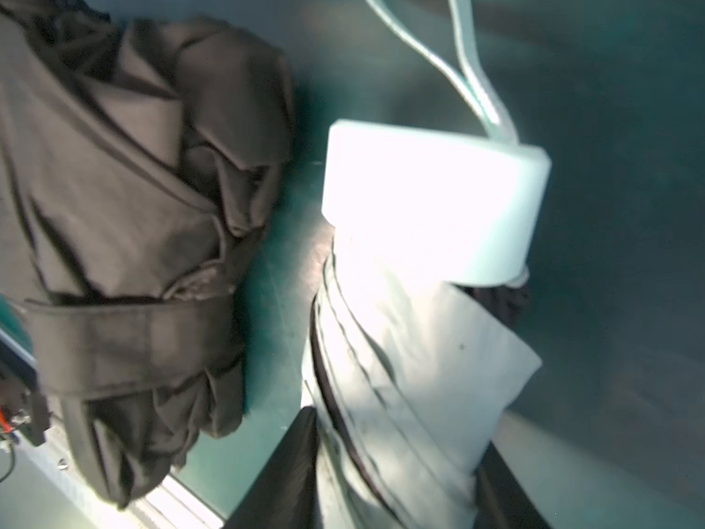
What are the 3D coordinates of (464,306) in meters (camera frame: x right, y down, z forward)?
(0.023, 0.008, 0.063)

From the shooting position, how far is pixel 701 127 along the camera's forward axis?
0.216ft

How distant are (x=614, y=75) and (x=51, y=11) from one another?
13.8 centimetres

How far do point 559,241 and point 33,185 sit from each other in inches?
5.11

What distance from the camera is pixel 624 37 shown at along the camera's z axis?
6.8cm

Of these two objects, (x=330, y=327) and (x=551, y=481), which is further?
(x=551, y=481)

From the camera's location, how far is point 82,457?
11.5cm

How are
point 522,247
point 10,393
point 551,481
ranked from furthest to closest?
point 10,393, point 551,481, point 522,247

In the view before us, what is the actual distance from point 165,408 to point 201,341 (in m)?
0.024

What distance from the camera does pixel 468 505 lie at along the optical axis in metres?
0.067

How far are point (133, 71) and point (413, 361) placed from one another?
0.269 ft

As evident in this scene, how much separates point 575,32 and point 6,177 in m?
0.135

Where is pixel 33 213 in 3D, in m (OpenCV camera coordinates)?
(-0.072, -0.011, 0.076)

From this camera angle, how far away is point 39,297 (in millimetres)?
88

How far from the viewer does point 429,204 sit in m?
0.060

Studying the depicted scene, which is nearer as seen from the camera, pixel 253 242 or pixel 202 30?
pixel 202 30

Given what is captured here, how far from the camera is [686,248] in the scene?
0.239 ft

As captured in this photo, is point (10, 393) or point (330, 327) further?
point (10, 393)

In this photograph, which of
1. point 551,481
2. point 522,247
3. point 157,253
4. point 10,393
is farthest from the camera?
point 10,393

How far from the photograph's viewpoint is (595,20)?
0.227 feet

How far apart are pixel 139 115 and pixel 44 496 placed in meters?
0.455

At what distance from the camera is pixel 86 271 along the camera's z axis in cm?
8.6

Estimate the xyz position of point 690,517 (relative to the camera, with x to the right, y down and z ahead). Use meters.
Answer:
(0.100, 0.070, 0.088)
